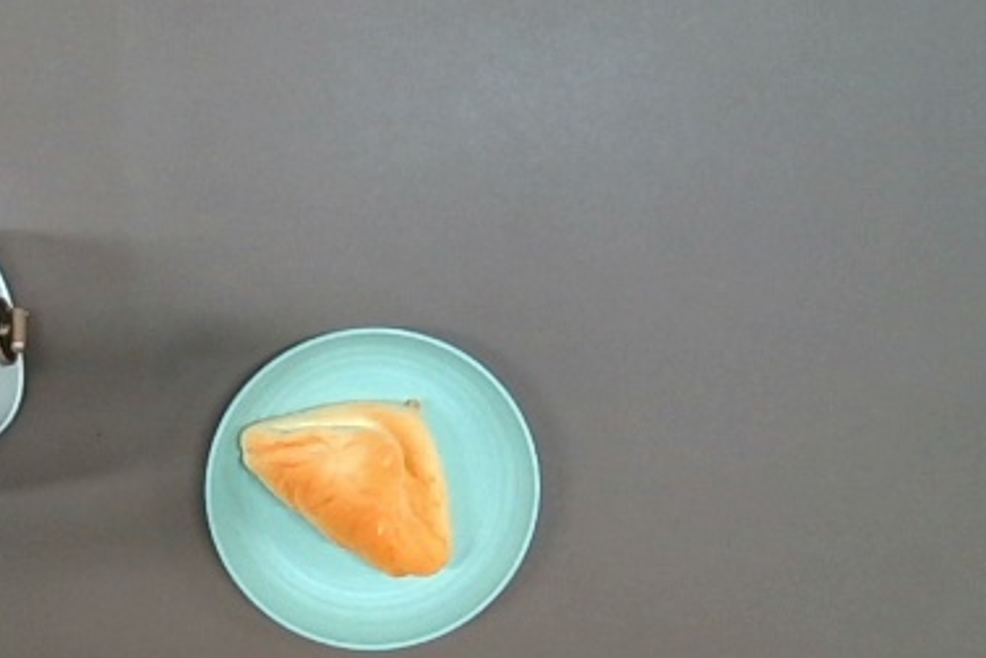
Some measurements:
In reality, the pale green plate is 20.0 cm wide.
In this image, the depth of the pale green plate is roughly 62.2 cm.
